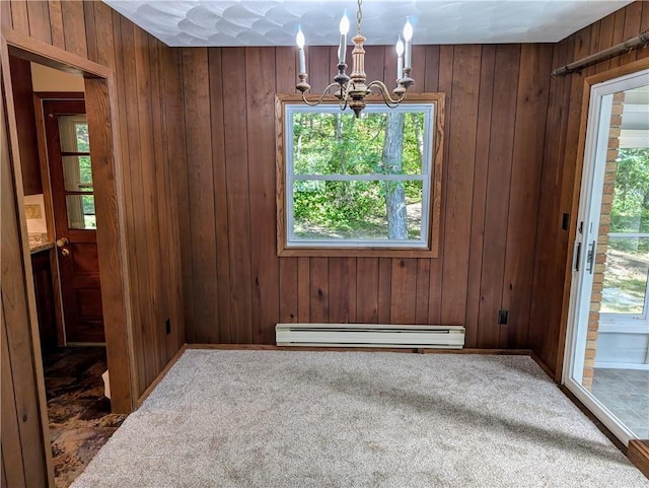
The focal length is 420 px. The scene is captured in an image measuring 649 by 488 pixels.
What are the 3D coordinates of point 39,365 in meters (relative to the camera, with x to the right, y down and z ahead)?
(-1.28, 0.55, 1.88)

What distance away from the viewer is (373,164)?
138 inches

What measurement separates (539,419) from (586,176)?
1609mm

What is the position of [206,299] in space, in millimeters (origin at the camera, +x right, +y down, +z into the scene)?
(-1038, 490, 3672)

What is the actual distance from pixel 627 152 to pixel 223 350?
3539 millimetres

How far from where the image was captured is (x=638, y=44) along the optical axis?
2.20m

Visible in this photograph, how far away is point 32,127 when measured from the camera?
347cm

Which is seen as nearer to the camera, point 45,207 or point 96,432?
point 96,432

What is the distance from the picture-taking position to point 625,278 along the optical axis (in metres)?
3.36

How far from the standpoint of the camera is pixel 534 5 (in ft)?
8.01

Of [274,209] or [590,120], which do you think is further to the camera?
[274,209]

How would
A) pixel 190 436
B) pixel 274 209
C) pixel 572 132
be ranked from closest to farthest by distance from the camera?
1. pixel 190 436
2. pixel 572 132
3. pixel 274 209

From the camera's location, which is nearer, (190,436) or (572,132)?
(190,436)

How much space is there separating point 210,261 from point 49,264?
1414 millimetres

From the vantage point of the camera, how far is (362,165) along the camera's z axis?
11.5 feet

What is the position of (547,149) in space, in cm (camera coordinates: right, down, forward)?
(176, -75, 330)

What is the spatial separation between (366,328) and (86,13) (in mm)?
2883

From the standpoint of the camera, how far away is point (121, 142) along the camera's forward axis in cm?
256

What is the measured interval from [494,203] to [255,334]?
2329 mm

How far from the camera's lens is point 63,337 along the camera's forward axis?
378 cm

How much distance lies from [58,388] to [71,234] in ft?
4.25

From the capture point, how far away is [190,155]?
3.48 metres

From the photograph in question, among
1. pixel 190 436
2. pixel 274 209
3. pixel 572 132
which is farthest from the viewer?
pixel 274 209
